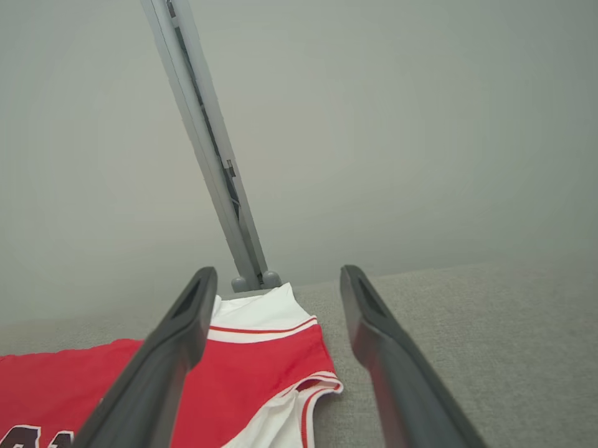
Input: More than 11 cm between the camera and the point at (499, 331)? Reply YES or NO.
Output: YES
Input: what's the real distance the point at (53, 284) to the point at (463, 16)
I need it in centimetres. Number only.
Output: 108.0
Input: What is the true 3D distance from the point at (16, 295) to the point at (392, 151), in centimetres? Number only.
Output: 109.7
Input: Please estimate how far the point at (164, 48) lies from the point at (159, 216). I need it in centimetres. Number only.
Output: 32.4
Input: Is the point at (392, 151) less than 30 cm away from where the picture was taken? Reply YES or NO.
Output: NO
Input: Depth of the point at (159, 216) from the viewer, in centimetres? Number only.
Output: 66.4
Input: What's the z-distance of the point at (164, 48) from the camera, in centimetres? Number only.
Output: 53.9
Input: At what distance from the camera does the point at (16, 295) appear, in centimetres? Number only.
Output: 82.5
